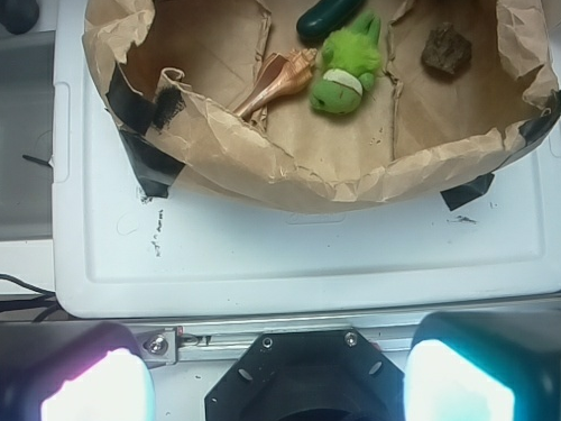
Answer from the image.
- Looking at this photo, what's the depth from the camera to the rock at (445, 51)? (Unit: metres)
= 0.275
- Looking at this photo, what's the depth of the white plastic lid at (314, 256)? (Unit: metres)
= 0.280
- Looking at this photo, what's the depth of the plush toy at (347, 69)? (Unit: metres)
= 0.267
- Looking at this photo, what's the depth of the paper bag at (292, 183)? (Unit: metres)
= 0.160
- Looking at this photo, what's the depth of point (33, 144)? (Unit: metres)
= 0.350
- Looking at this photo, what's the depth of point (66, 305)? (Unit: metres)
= 0.272
